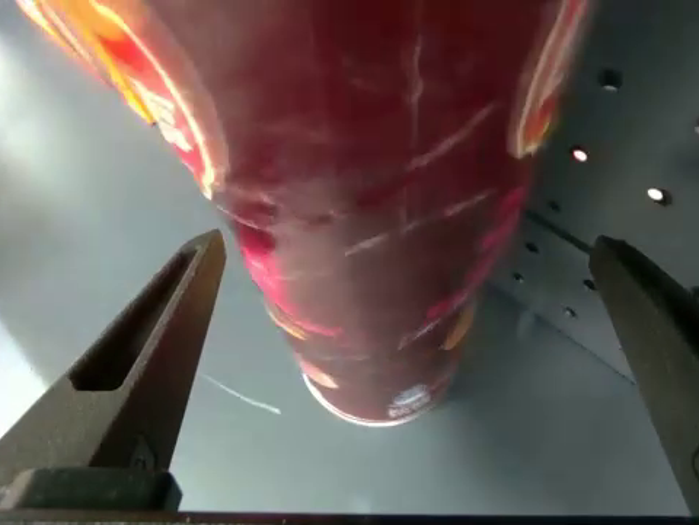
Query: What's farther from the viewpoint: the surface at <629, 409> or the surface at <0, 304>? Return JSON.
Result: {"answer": "surface at <0, 304>"}
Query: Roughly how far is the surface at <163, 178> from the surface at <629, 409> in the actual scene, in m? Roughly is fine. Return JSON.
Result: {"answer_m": 0.28}
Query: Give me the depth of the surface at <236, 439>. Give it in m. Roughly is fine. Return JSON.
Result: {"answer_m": 0.21}
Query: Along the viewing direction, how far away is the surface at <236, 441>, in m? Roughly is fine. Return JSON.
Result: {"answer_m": 0.21}
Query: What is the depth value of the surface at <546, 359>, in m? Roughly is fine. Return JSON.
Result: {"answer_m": 0.20}
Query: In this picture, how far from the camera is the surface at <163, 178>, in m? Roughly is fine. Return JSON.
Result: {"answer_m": 0.30}
